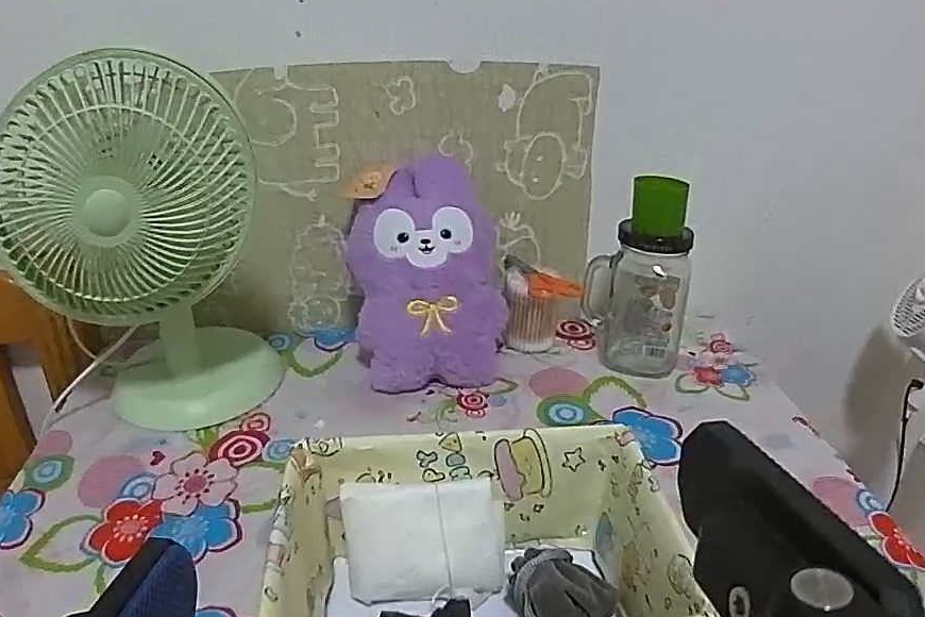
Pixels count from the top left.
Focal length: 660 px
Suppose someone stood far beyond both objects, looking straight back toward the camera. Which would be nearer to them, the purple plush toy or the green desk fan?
the purple plush toy

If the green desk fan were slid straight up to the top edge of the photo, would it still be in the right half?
no

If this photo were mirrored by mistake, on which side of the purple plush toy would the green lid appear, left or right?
left

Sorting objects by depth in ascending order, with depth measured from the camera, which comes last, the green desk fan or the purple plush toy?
the purple plush toy

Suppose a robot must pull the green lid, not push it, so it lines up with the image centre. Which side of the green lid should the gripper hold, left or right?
left

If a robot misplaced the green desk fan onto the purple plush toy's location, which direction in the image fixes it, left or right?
left

